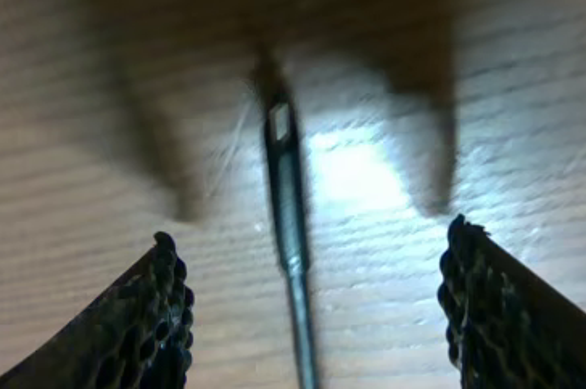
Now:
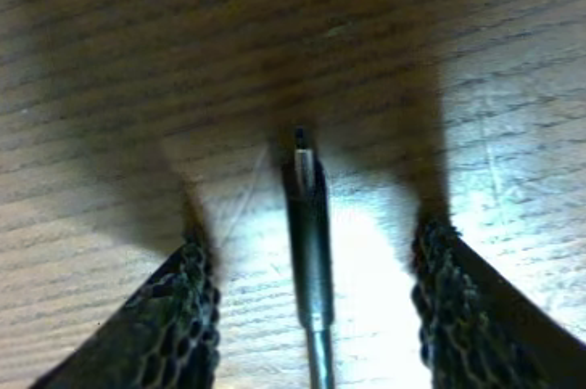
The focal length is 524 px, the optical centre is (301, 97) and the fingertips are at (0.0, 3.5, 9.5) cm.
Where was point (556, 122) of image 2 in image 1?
[515, 88]
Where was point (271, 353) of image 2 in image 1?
[257, 301]
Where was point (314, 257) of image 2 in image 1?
[289, 212]
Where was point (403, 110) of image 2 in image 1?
[373, 74]
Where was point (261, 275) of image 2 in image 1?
[247, 227]
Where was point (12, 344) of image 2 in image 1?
[21, 288]
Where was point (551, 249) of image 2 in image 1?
[516, 207]
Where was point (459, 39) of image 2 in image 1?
[426, 10]
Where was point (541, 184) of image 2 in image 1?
[504, 145]
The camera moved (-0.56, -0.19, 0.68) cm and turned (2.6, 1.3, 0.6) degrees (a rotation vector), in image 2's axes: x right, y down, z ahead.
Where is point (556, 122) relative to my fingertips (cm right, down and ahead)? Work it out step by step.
In image 1: (515, 88)
Lens distortion: small
Corrected for the turn = (515, 88) rotated by (-2.6, -1.3, -0.6) degrees = (501, 110)
Parallax in x = 501 − 556 = -55 px
Pixels from centre = 501 − 301 = 200 px
Depth = (focal length × move right − pixels from centre × move ahead) / parallax = (524 × (-0.56) − 200 × 0.68) / (-55) = (-293.44 − 136) / (-55) = -429.44 / (-55) = 7.8 cm
Right of the camera = (x − centre x) × depth / focal length = (556 − 301) × 7.8 / 524 = 3.8 cm
Down from the camera = (y − centre y) × depth / focal length = (122 − 97) × 7.8 / 524 = 0.4 cm
Offset = (right, down, depth) − fingertips = (3.8, 0.4, 7.8) − (0.0, 3.5, 9.5) = (3.8, -3.1, -1.7) cm
Between the fingers? no
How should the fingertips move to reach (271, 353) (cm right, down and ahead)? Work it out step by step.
In image 1: (257, 301)
Lens distortion: small
Corrected for the turn = (257, 301) rotated by (-2.6, -1.3, -0.6) degrees = (246, 330)
Parallax in x = 246 − 271 = -25 px
Pixels from centre = 246 − 301 = -55 px
Depth = (focal length × move right − pixels from centre × move ahead) / parallax = (524 × (-0.56) − (-55) × 0.68) / (-25) = (-293.44 − (-37.4)) / (-25) = -256.04 / (-25) = 10.2 cm
Right of the camera = (x − centre x) × depth / focal length = (271 − 301) × 10.2 / 524 = -0.6 cm
Down from the camera = (y − centre y) × depth / focal length = (353 − 97) × 10.2 / 524 = 5.0 cm
Offset = (right, down, depth) − fingertips = (-0.6, 5.0, 10.2) − (0.0, 3.5, 9.5) = (-0.6, 1.5, 0.7) cm
Between the fingers? maybe
